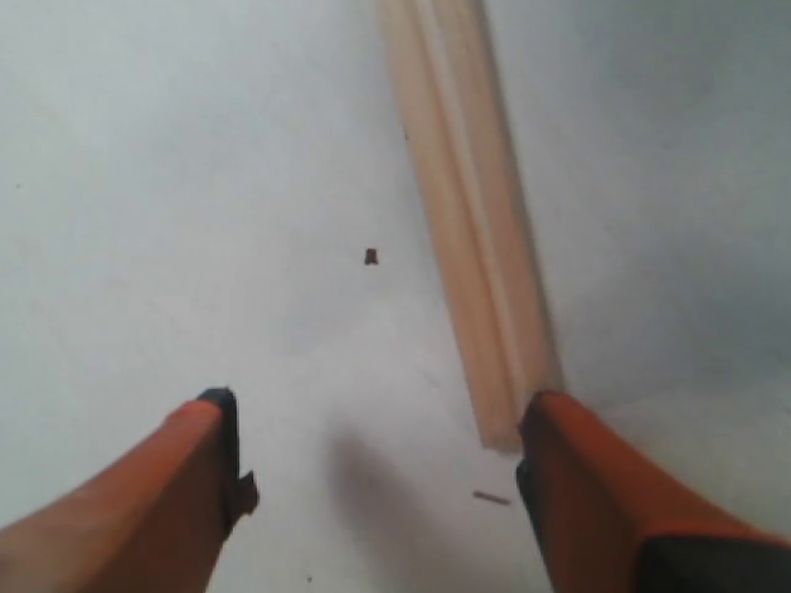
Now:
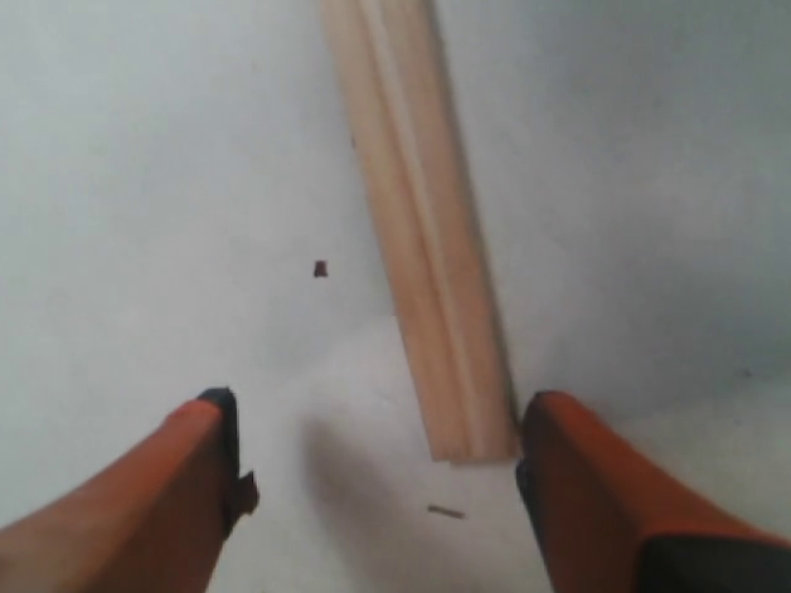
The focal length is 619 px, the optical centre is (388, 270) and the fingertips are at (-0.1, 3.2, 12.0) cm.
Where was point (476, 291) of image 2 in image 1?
[524, 273]
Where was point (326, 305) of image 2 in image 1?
[377, 292]
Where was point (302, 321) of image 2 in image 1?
[352, 309]
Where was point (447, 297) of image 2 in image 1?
[496, 280]
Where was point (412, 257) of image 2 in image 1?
[461, 241]
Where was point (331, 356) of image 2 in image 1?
[380, 342]
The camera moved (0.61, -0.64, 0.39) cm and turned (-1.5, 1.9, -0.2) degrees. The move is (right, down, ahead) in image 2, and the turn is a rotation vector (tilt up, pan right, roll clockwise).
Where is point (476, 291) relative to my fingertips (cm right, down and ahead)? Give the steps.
In image 1: (524, 273)
Lens distortion: small
Without the rotation = (524, 273) rotated by (1.5, -1.9, 0.2) degrees = (503, 257)
Disparity in y = 257 − 291 = -34 px
Pixels from centre = 257 − 270 = -13 px
Depth = (focal length × move down − pixels from centre × move ahead) / disparity = (619 × (-0.64) − (-13) × 0.39) / (-34) = (-396.16 − (-5.07)) / (-34) = -391.09 / (-34) = 11.5 cm
Right of the camera = (x − centre x) × depth / focal length = (476 − 388) × 11.5 / 619 = 1.6 cm
Down from the camera = (y − centre y) × depth / focal length = (291 − 270) × 11.5 / 619 = 0.4 cm
Offset = (right, down, depth) − fingertips = (1.6, 0.4, 11.5) − (-0.1, 3.2, 12.0) = (1.7, -2.8, -0.5) cm
Between the fingers? no
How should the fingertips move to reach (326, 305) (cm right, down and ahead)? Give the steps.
In image 1: (377, 292)
Lens distortion: small
Without the rotation = (377, 292) rotated by (1.5, -1.9, 0.2) degrees = (356, 276)
Disparity in x = 356 − 326 = 30 px
Pixels from centre = 356 − 388 = -32 px
Depth = (focal length × move right − pixels from centre × move ahead) / disparity = (619 × 0.61 − (-32) × 0.39) / 30 = (377.59 − (-12.48)) / 30 = 390.07 / 30 = 13.0 cm
Right of the camera = (x − centre x) × depth / focal length = (326 − 388) × 13.0 / 619 = -1.3 cm
Down from the camera = (y − centre y) × depth / focal length = (305 − 270) × 13.0 / 619 = 0.7 cm
Offset = (right, down, depth) − fingertips = (-1.3, 0.7, 13.0) − (-0.1, 3.2, 12.0) = (-1.2, -2.5, 1.0) cm
Between the fingers? no
